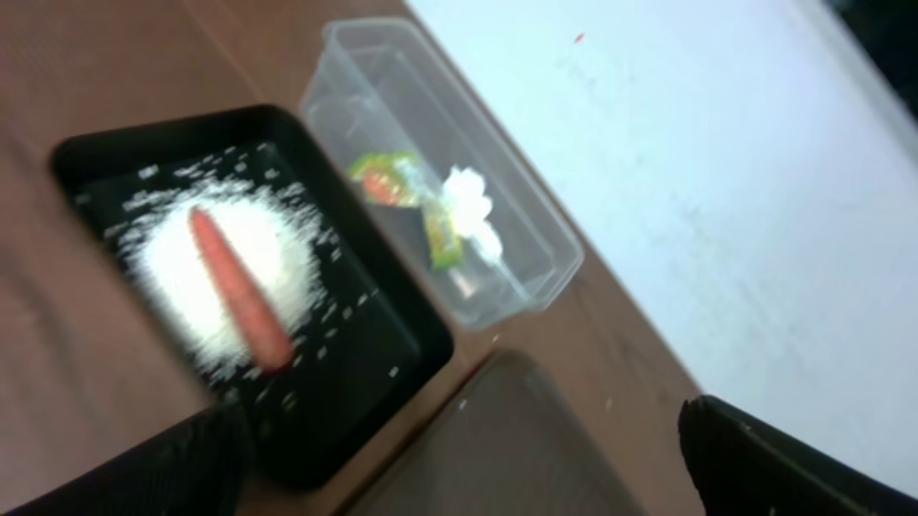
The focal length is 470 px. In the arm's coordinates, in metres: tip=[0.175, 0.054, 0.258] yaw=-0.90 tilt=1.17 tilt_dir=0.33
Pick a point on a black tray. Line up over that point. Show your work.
Black tray: at (387, 351)
Going straight down, the gripper lands at: (175, 514)
Error right in the picture ≈ 0.127 m
Error up in the picture ≈ 0.134 m
Picture right, in the arm's axes = (cos(yaw), sin(yaw)) = (cos(-0.90), sin(-0.90)) = (0.622, -0.783)
Picture up, in the arm's axes = (-sin(yaw), cos(yaw)) = (0.783, 0.622)
Move = error right · picture right + error up · picture up = 0.127 · (0.622, -0.783) + 0.134 · (0.783, 0.622) = (0.184, -0.016) m
Goal = tip + move = (0.175, 0.054) + (0.184, -0.016) = (0.359, 0.038) m
Distance to move = √(0.184² + (-0.016)²) = 0.185 m
Lined up before moving (within 0.02 m)? 0.185 ≥ 0.02, so no
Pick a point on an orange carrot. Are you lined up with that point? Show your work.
Orange carrot: at (263, 331)
Going straight down, the gripper lands at: (175, 514)
Error right in the picture ≈ 0.016 m
Error up in the picture ≈ 0.111 m
Picture right, in the arm's axes = (cos(yaw), sin(yaw)) = (cos(-0.90), sin(-0.90)) = (0.622, -0.783)
Picture up, in the arm's axes = (-sin(yaw), cos(yaw)) = (0.783, 0.622)
Move = error right · picture right + error up · picture up = 0.016 · (0.622, -0.783) + 0.111 · (0.783, 0.622) = (0.097, 0.057) m
Goal = tip + move = (0.175, 0.054) + (0.097, 0.057) = (0.272, 0.111) m
Distance to move = √(0.097² + 0.057²) = 0.113 m
Lined up (within 0.02 m)? 0.113 ≥ 0.02, so no
